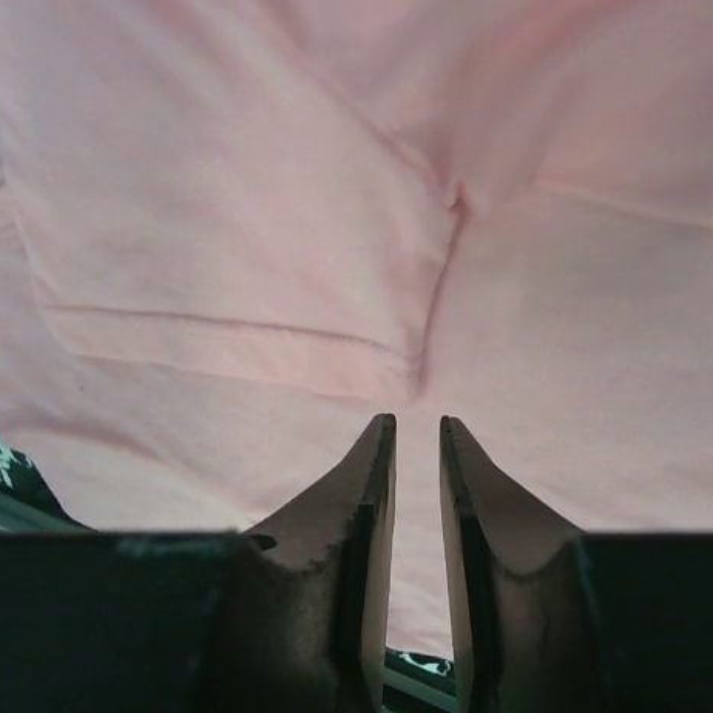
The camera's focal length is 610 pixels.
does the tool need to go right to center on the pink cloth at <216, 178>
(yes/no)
no
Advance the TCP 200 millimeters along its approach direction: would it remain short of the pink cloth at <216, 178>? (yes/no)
no
